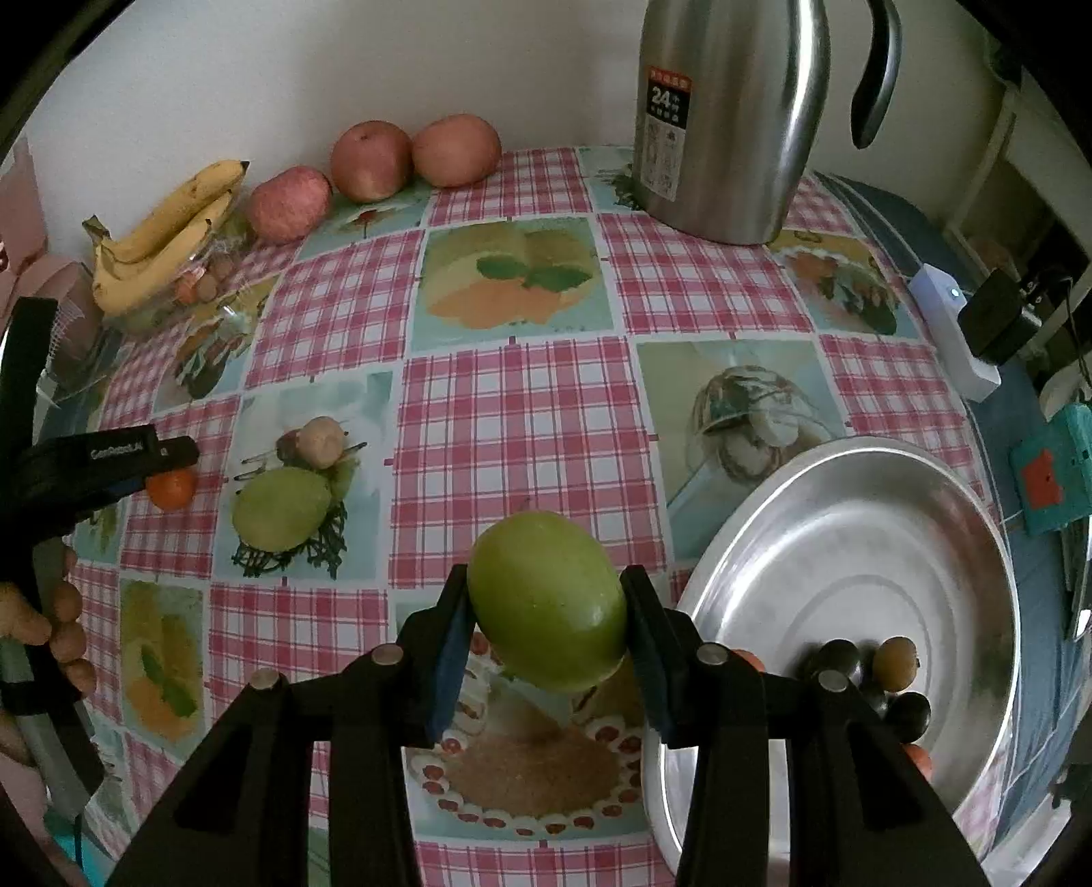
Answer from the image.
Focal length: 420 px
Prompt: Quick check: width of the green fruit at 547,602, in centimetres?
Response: Maybe 3.5 centimetres.

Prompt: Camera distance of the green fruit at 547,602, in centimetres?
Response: About 9.0 centimetres.

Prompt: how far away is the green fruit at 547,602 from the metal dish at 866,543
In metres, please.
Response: That's roughly 0.174 metres.

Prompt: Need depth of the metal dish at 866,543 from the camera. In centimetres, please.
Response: Roughly 16.1 centimetres.

